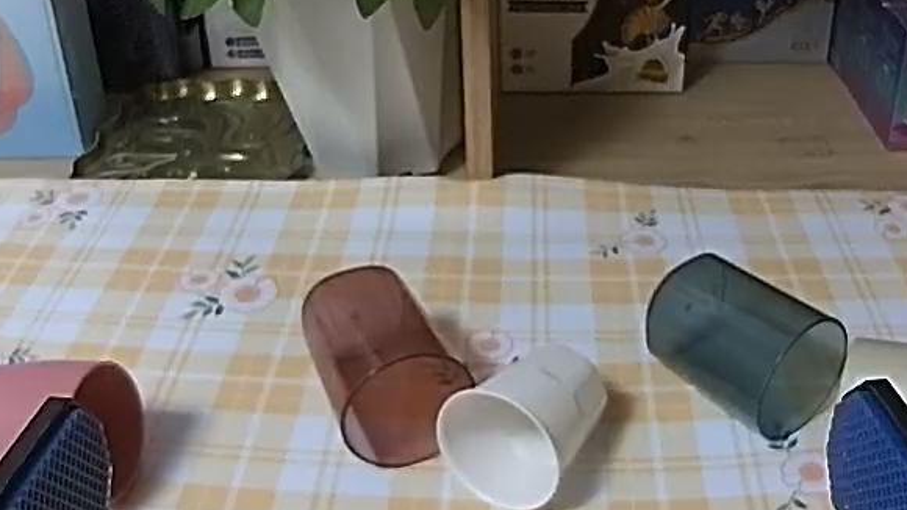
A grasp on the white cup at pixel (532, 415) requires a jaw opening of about 56 millimeters.
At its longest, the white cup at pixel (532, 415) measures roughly 82 millimeters.
